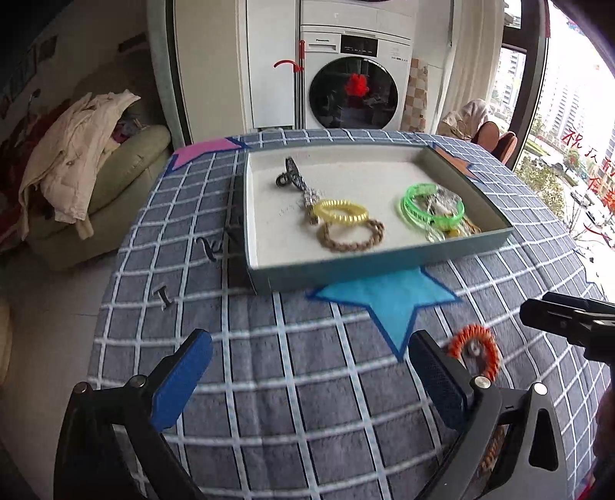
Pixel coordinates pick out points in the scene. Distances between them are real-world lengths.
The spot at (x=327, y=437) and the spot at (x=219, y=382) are 8.2 centimetres apart.
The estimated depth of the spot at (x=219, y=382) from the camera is 14.3 centimetres.
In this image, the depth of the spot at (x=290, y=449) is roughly 11.5 centimetres.
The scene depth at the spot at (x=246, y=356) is 15.6 centimetres.
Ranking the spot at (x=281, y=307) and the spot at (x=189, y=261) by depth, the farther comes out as the spot at (x=189, y=261).
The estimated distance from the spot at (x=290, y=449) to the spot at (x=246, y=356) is 7.2 centimetres.
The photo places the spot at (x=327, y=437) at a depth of 12.0 centimetres.
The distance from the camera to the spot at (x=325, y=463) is 10.8 centimetres.
